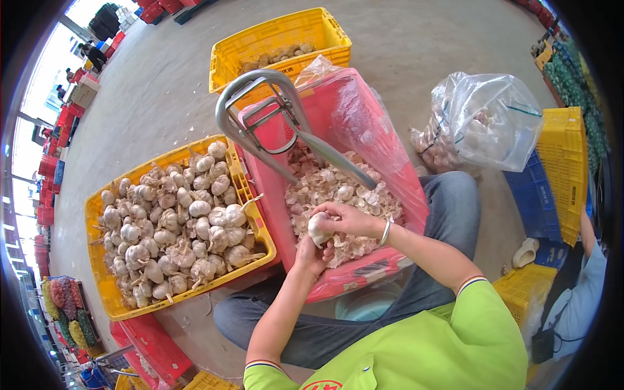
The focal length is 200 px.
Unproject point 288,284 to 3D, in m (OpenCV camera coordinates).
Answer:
(-0.041, 0.167, 0.361)

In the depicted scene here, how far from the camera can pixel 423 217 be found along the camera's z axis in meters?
0.489

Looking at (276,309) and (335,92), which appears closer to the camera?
(276,309)

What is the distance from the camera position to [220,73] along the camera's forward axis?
27.84 inches

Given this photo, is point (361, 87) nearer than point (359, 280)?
No

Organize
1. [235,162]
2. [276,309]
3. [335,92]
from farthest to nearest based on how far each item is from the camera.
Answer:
[335,92]
[235,162]
[276,309]

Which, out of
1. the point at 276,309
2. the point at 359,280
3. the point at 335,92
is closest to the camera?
the point at 276,309

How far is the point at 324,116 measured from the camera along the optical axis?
692 millimetres

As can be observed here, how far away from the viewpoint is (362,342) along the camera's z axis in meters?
0.319

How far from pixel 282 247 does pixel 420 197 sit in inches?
15.26

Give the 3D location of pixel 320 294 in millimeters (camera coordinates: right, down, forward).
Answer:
(28, 250, 476)

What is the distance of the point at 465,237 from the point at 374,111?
1.370ft

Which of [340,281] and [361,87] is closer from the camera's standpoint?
[340,281]

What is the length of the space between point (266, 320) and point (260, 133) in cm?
53.9

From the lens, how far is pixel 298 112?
0.351 meters

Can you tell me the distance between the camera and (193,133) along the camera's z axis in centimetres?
102.5

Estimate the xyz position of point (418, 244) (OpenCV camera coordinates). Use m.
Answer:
(0.194, 0.083, 0.315)

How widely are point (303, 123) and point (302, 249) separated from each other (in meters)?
0.256

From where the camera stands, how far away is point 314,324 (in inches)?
16.47

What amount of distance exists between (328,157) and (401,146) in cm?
30.1

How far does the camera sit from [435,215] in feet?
1.166

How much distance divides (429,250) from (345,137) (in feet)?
1.482

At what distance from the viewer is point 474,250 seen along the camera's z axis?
0.310 meters
